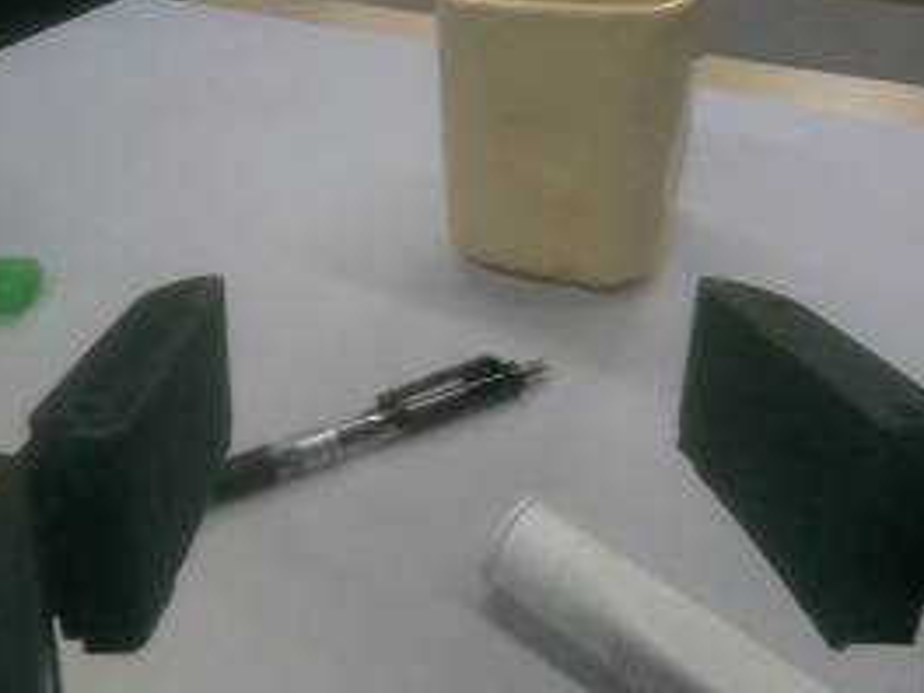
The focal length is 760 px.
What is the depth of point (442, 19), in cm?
25.5
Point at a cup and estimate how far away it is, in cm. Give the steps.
Position in the image: (561, 176)
Edges: (443, 80), (688, 119)
Size in pixels = √((688 - 443)² + (119 - 80)²) = 248 px
Real size ≈ 8.5 cm
Depth = focal length × real size / size in pixels = 760 × 8.5 / 248 = 26.0 cm
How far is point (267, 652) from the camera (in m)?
0.194
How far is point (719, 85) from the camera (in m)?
0.466
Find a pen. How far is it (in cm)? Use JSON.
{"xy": [488, 379], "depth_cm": 24.8}
